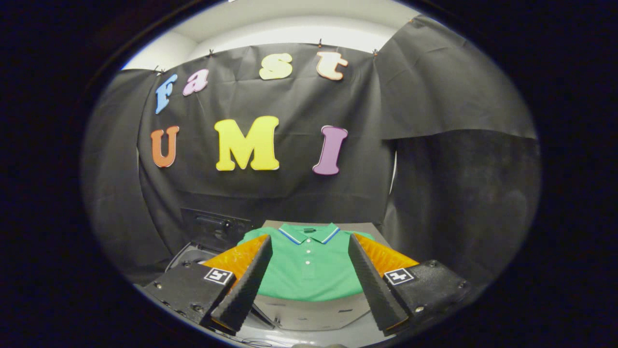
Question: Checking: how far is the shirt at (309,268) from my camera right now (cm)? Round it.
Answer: 25cm

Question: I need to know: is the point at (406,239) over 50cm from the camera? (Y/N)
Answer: Y

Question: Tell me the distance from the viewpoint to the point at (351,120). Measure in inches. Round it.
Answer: 29in

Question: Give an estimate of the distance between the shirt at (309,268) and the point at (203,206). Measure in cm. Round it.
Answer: 83cm

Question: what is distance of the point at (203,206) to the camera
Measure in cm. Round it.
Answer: 76cm

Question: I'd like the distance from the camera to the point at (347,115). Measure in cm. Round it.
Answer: 73cm

